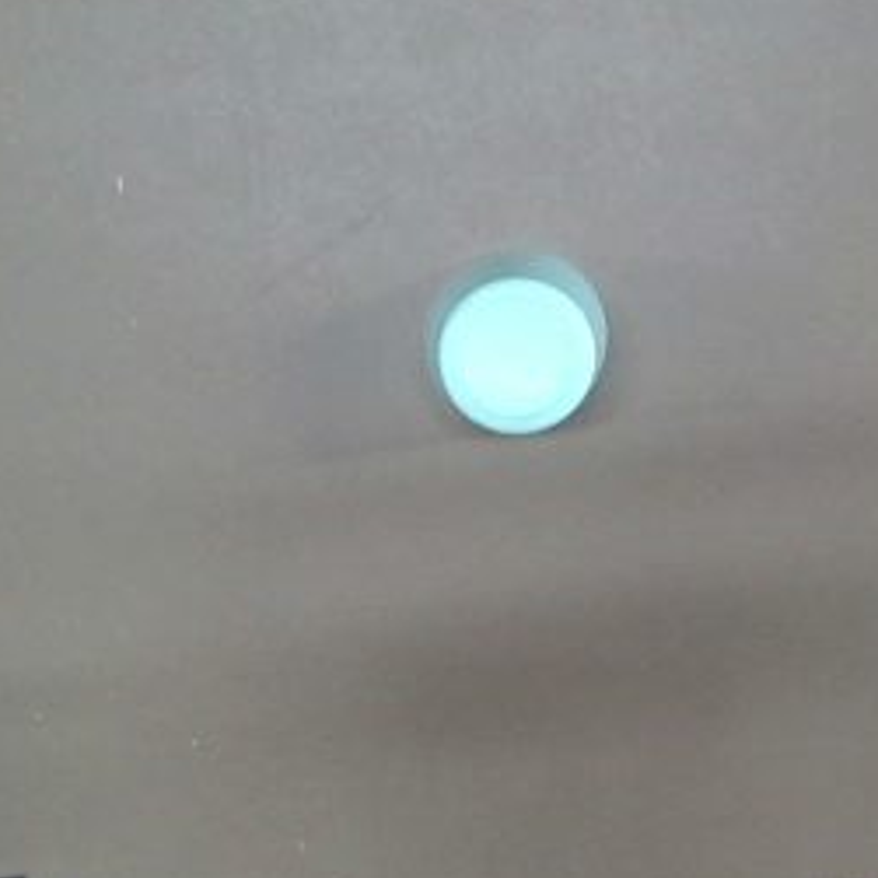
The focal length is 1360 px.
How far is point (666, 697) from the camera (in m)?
0.58
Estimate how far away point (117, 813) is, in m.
0.59
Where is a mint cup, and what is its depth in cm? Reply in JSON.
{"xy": [519, 344], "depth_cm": 48.7}
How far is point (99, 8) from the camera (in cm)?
54.2
